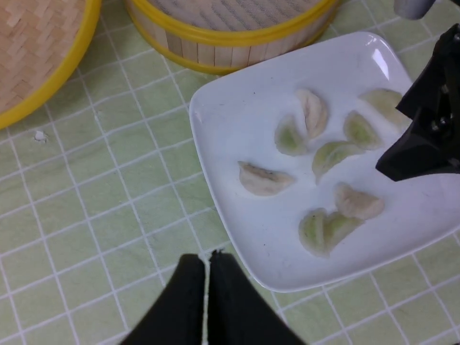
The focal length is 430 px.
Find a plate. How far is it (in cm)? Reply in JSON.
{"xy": [349, 65], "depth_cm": 47.5}
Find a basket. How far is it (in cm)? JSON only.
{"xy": [215, 51], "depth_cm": 44.6}
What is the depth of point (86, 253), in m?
0.438
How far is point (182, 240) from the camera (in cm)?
43.7
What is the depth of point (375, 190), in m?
0.439
